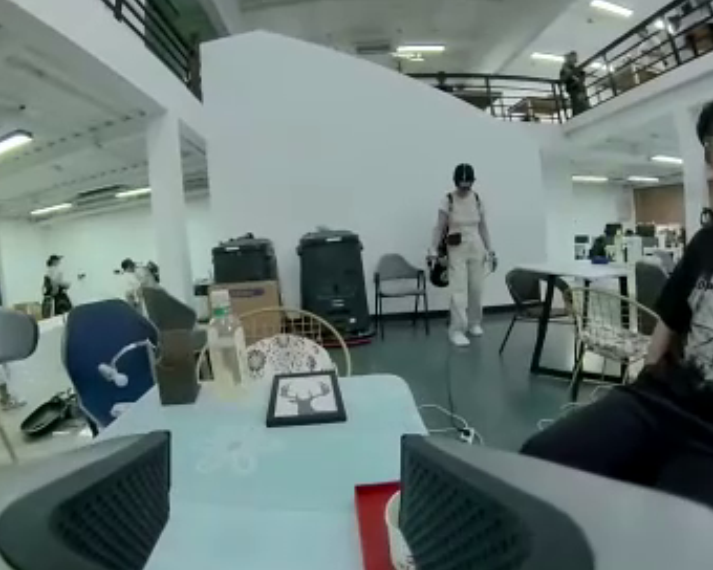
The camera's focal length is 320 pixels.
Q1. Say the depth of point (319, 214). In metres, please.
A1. 3.24 m

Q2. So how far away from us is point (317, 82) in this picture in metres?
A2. 3.09 m

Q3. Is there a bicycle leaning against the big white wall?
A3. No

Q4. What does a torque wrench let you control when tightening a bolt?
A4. How much turning force is applied

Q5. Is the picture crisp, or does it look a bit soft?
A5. A bit soft and grainy

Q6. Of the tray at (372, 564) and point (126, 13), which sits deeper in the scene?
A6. point (126, 13)

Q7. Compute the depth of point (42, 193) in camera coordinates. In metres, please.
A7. 3.48 m

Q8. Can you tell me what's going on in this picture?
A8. Seen from between two dark gripper jaws, a pale table holds a bottle and a framed deer picture in a large white hall with chairs, black bins and several people, one standing near the back wall wearing dark headgear.

